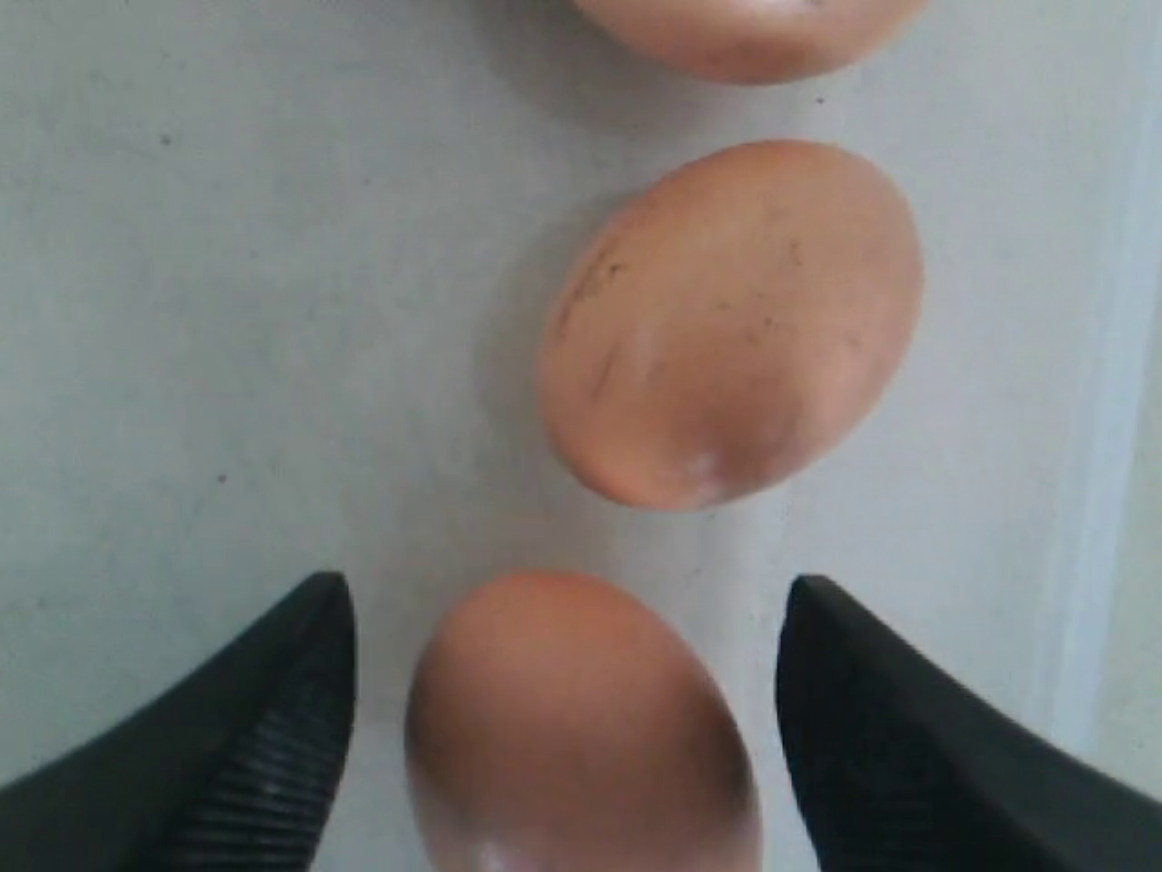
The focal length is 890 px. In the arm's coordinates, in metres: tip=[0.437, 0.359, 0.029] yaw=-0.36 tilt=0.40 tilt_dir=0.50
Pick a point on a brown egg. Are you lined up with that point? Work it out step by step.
Brown egg: at (572, 729)
Spot straight below the gripper: (574, 638)
Offset right in the picture ≈ -0.006 m
Offset up in the picture ≈ -0.004 m
Picture right, in the arm's axes = (cos(yaw), sin(yaw)) = (cos(-0.36), sin(-0.36)) = (0.936, -0.352)
Picture up, in the arm's axes = (-sin(yaw), cos(yaw)) = (0.352, 0.936)
Move = offset right × picture right + offset up × picture up = -0.006 × (0.936, -0.352) + (-0.004) × (0.352, 0.936) = (-0.007, -0.002) m
Target = tip + move = (0.437, 0.359) + (-0.007, -0.002) = (0.430, 0.357) m
Length of the move = √((-0.007)² + (-0.002)²) = 0.007 m
Lined up (within 0.02 m)? 0.007 < 0.02, so yes
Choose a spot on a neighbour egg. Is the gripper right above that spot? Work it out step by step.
Neighbour egg: at (736, 327)
Spot straight below the gripper: (574, 638)
Offset right in the picture ≈ 0.014 m
Offset up in the picture ≈ 0.042 m
Picture right, in the arm's axes = (cos(yaw), sin(yaw)) = (cos(-0.36), sin(-0.36)) = (0.936, -0.352)
Picture up, in the arm's axes = (-sin(yaw), cos(yaw)) = (0.352, 0.936)
Move = offset right × picture right + offset up × picture up = 0.014 × (0.936, -0.352) + 0.042 × (0.352, 0.936) = (0.028, 0.034) m
Target = tip + move = (0.437, 0.359) + (0.028, 0.034) = (0.465, 0.393) m
Length of the move = √(0.028² + 0.034²) = 0.044 m
Lined up (within 0.02 m)? 0.044 ≥ 0.02, so no
